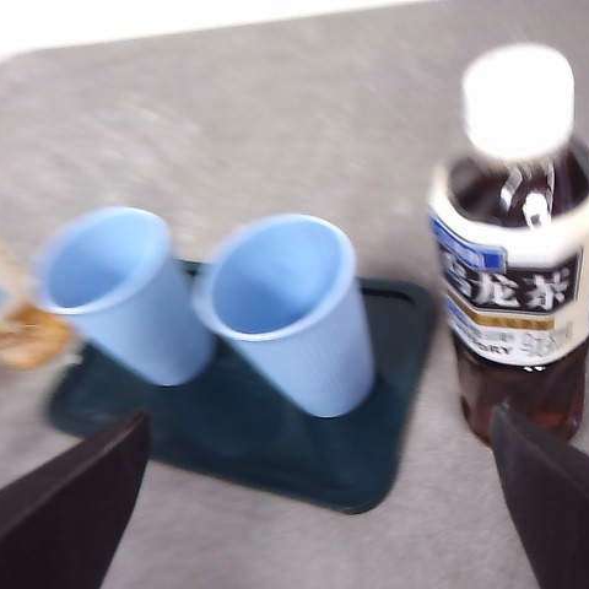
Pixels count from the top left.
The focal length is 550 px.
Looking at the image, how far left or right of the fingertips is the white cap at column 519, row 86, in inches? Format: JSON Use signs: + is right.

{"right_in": 2.3}

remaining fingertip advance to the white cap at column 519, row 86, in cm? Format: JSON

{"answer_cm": 7.2}

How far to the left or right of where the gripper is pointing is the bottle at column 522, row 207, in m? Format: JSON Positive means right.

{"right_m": 0.064}

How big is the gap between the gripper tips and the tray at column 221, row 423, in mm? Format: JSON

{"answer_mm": 252}

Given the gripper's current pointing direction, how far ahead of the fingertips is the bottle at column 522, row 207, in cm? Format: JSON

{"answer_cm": 7.1}

